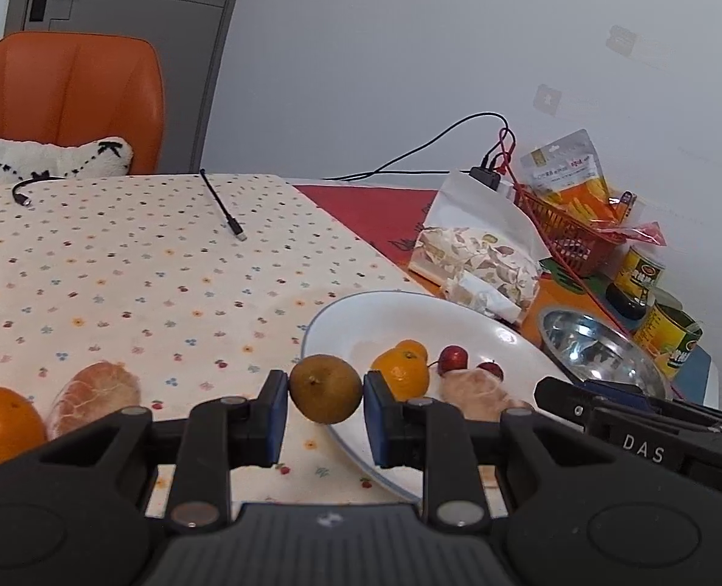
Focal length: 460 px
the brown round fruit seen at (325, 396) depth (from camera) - 0.148 m
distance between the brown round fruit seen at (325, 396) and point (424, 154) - 0.960 m
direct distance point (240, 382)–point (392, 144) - 0.931 m
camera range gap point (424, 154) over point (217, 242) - 0.606 m
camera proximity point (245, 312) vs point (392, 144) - point (245, 312)
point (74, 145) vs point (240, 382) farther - point (74, 145)
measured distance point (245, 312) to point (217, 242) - 0.112 m
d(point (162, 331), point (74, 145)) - 0.700 m
